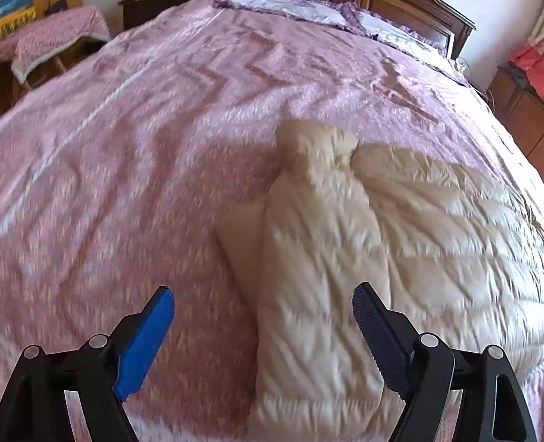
Along the camera's viewing axis, the surface at (432, 155) is 40.0 cm out.
The estimated depth of the surface at (71, 199) from the camera is 20.3 cm.
In the depth comparison of the surface at (310, 211) and the surface at (68, 195), the closer one is the surface at (310, 211).
The estimated depth of the surface at (438, 322) from the camera is 14.5 cm.
The estimated depth of the surface at (296, 125) from the camera is 23.6 cm.
